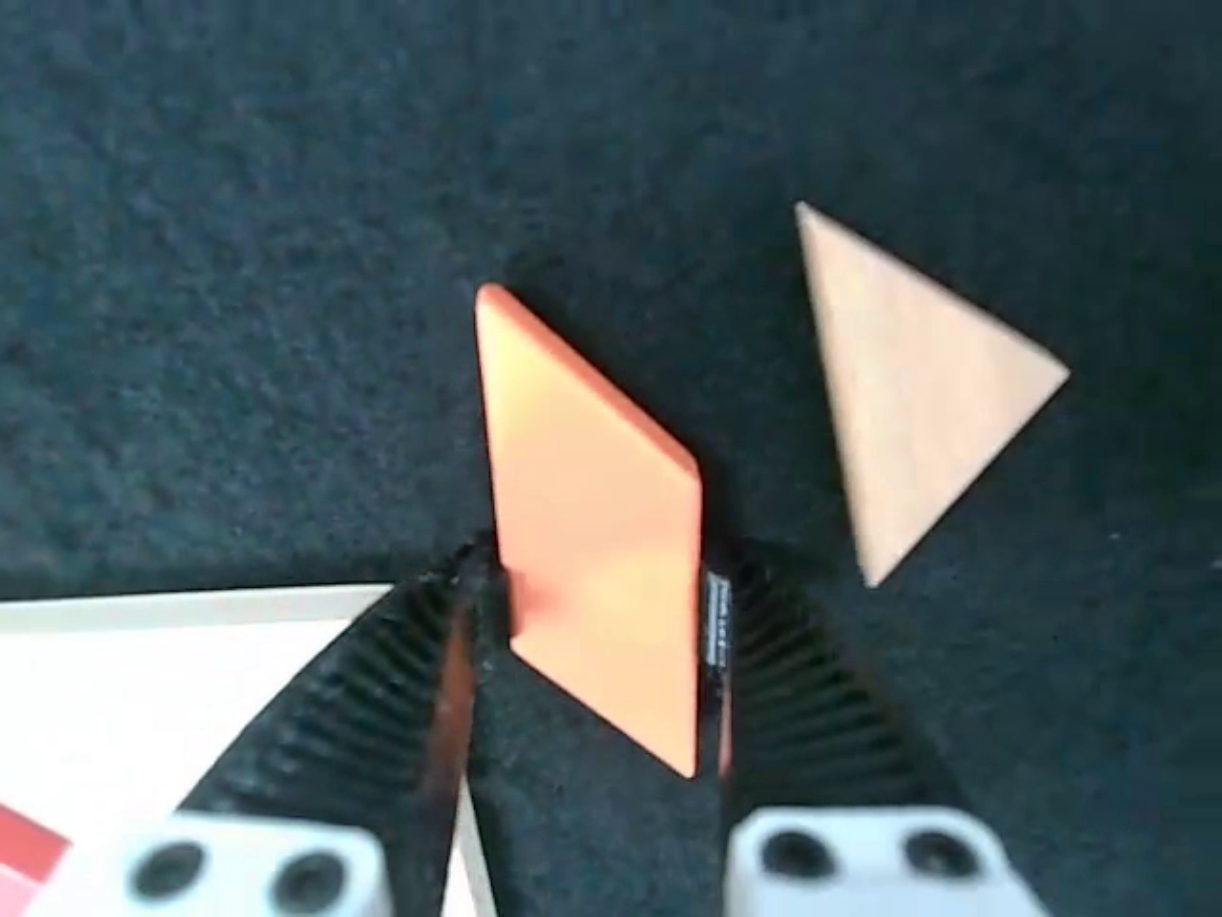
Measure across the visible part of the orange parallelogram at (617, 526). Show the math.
Real span ≈ 2.8 cm
Endpoints: (496, 539), (701, 518)
Span in the image = √((701 − 496)² + (539 − 518)²) = 206 px
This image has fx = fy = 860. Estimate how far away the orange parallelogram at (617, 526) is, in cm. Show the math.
Distance from the camera = focal length × real span ÷ span in the image = 860 × 2.8 ÷ 206 = 11.7 cm
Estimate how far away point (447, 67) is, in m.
0.091
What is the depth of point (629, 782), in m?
0.139
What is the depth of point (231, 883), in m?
0.071
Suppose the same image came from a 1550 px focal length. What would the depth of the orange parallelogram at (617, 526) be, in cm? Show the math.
Distance from the camera = focal length × real span ÷ span in the image = 1550 × 2.8 ÷ 206 = 21.1 cm
